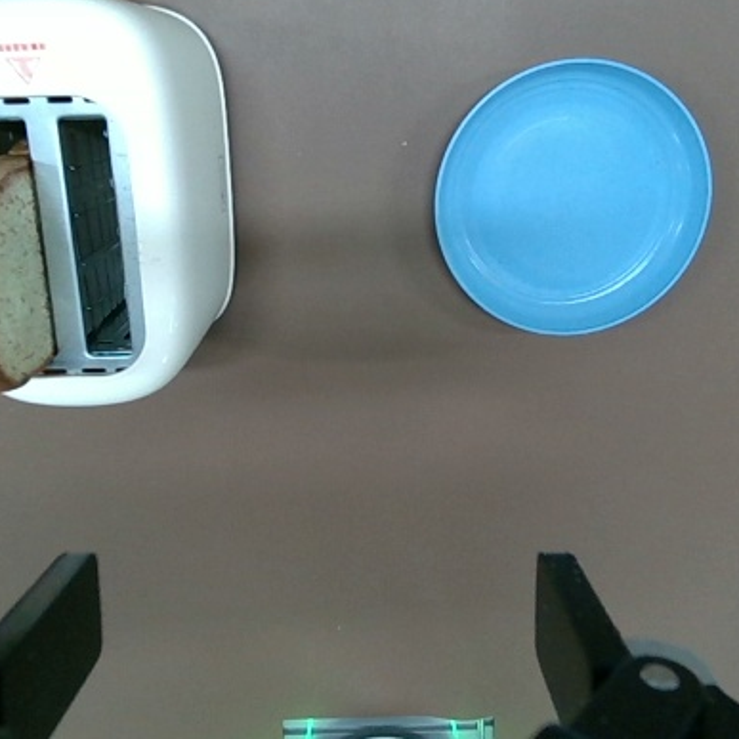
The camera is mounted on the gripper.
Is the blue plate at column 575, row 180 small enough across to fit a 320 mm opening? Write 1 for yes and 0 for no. 1
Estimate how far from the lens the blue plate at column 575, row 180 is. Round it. I'd say 54 cm.
